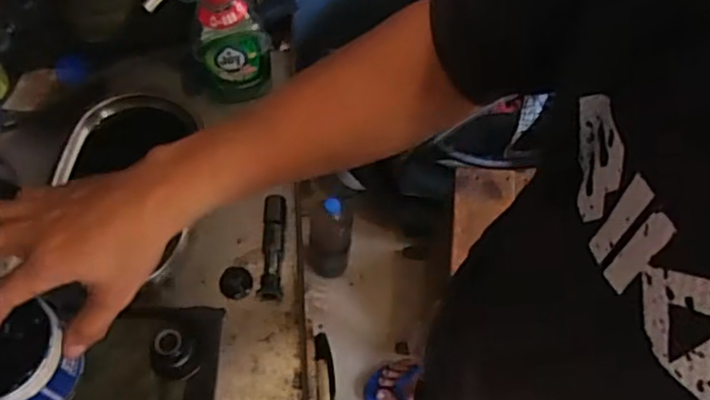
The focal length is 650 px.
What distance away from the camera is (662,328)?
0.805 feet

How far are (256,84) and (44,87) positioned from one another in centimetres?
24.0

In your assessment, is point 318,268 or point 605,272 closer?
point 605,272

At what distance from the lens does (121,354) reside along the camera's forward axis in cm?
56.3

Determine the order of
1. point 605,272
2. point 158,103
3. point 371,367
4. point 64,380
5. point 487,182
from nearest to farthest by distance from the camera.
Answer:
point 605,272
point 64,380
point 158,103
point 487,182
point 371,367

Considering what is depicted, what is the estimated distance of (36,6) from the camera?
700 millimetres

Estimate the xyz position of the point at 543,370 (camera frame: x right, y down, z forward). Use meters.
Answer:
(0.097, 0.089, 0.346)

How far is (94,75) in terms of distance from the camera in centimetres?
69.4

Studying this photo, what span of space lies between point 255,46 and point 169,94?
11.7 cm

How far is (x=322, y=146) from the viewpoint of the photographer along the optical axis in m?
0.44

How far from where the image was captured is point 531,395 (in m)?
0.36

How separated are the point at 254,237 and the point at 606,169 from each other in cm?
41.8

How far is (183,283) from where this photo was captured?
1.983 feet

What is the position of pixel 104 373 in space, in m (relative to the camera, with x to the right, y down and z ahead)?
(-0.229, 0.158, 0.557)

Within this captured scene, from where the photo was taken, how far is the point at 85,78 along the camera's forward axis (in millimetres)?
693

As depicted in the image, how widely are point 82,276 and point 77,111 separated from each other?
0.34 metres

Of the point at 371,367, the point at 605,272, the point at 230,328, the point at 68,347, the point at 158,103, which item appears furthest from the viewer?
the point at 371,367

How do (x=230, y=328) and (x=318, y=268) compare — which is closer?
(x=230, y=328)

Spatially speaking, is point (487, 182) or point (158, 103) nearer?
point (158, 103)

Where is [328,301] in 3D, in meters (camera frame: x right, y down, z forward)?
(-0.063, 0.233, 1.464)

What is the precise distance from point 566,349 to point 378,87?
0.672ft

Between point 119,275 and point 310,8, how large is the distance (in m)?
0.88

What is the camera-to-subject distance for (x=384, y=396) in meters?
1.37
